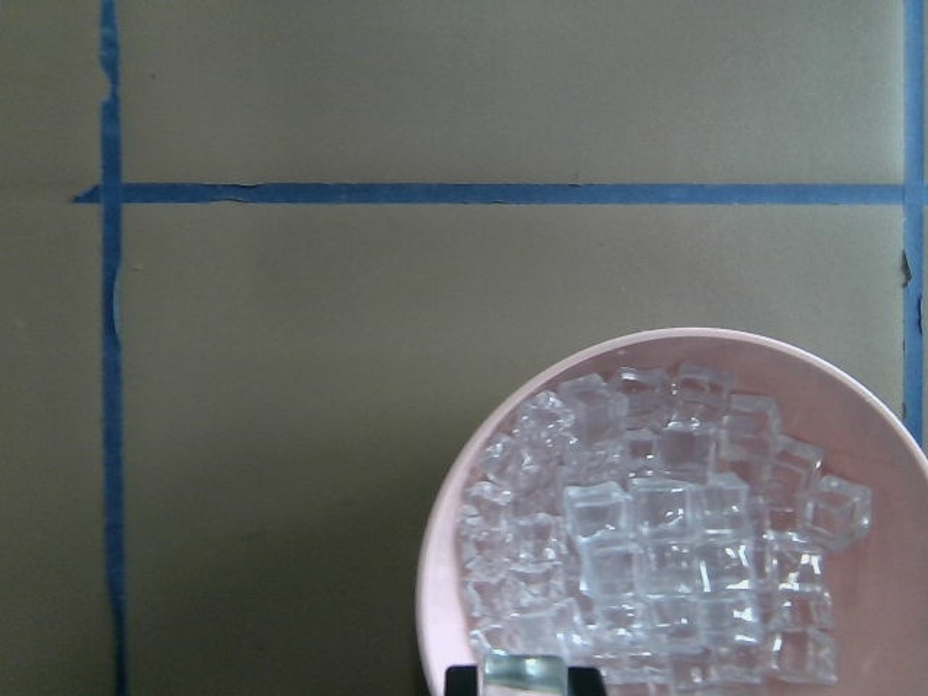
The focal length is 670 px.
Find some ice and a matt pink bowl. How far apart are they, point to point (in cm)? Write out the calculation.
Ice: pixel (835, 515), depth ≈ 28.6 cm
Matt pink bowl: pixel (877, 580), depth ≈ 27.9 cm
Gap in the image plane ≈ 2.9 cm
Depth gap = 28.6 - 27.9 = 0.7 cm
Total distance = √(gap in the image plane² + depth gap²) = √(2.9² + 0.7²) = 3.0 cm
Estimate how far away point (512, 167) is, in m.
0.34
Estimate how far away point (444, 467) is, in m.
0.34
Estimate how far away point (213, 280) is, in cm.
33.8
